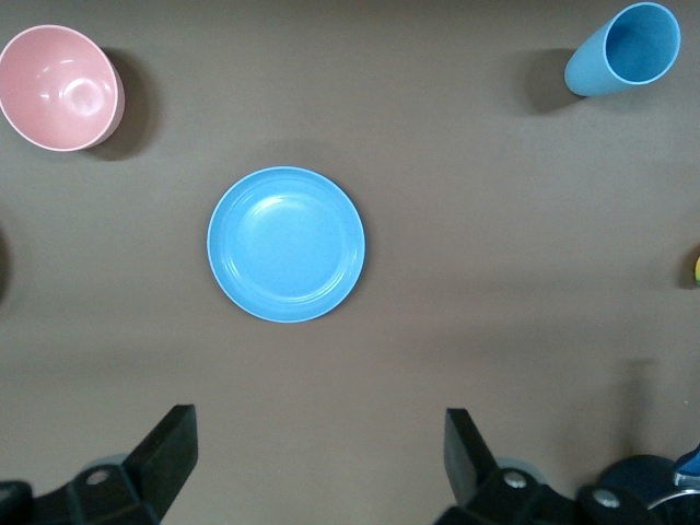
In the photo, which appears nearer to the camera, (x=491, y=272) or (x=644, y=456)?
(x=491, y=272)

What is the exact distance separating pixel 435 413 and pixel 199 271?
379 millimetres

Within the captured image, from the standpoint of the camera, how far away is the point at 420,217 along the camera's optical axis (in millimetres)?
553

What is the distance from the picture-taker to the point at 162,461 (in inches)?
4.79

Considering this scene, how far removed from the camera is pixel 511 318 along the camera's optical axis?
1.884ft

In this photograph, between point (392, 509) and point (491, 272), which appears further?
point (392, 509)

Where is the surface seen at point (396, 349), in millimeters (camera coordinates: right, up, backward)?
(60, -117, -579)

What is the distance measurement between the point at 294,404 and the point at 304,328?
110 millimetres

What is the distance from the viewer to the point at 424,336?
57.7 centimetres

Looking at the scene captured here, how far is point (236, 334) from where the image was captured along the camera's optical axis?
1.885 feet

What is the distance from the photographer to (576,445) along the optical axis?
0.604m

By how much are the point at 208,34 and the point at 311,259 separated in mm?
306

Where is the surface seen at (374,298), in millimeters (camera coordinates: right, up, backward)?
(29, -45, -568)

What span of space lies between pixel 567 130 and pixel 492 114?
0.325 feet

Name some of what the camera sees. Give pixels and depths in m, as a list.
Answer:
- blue dish [286,244]: 0.551 m

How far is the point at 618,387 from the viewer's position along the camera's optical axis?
59.1 centimetres

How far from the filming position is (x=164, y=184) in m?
0.544

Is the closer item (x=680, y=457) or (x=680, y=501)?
(x=680, y=501)
